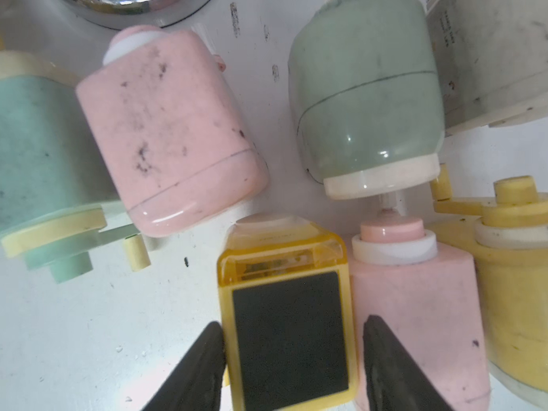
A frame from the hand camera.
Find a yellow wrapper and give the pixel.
No yellow wrapper in view, so I can't say.
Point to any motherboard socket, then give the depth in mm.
No motherboard socket in view, so I can't say.
